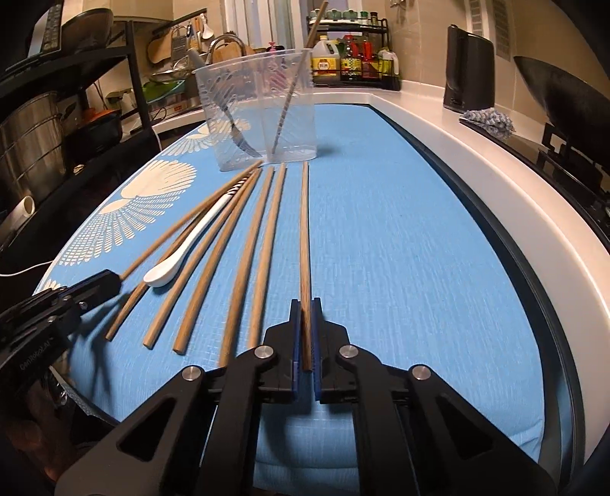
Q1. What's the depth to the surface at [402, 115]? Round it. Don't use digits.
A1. thirty-seven centimetres

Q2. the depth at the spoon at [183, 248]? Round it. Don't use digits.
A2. eighteen centimetres

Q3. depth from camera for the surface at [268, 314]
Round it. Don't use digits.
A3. thirteen centimetres

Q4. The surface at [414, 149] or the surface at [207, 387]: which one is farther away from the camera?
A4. the surface at [414, 149]

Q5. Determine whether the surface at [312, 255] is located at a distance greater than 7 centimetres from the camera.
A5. yes

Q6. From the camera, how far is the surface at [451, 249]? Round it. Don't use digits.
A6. sixteen centimetres

